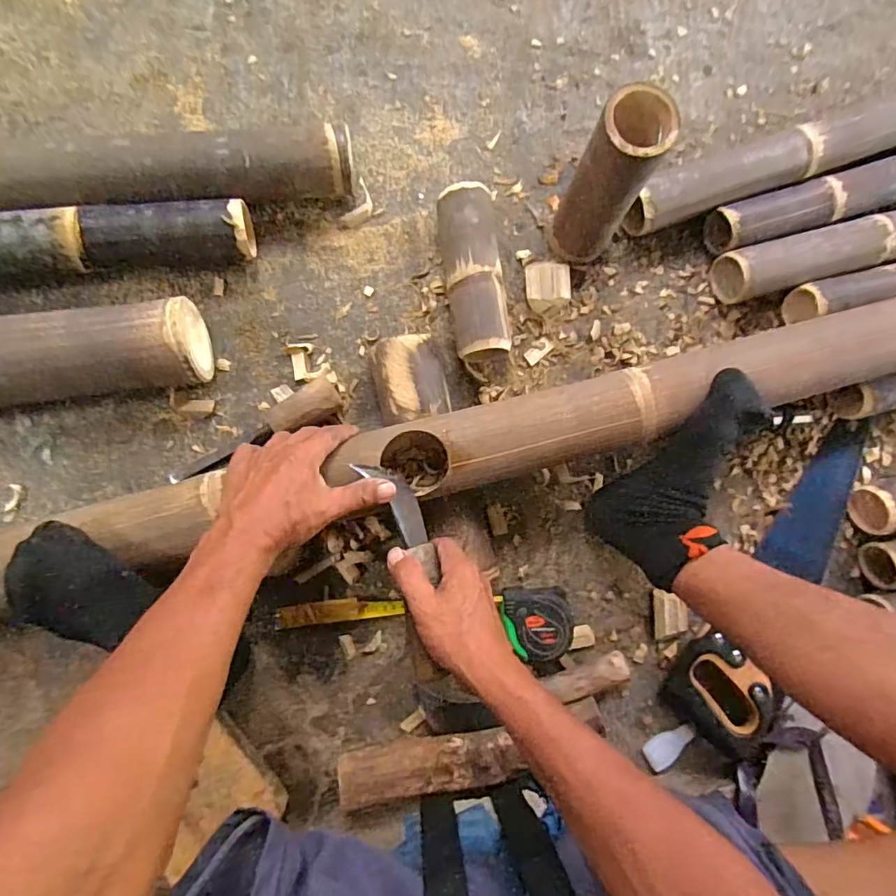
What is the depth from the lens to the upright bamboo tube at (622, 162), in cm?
57.8
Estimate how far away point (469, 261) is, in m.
0.59
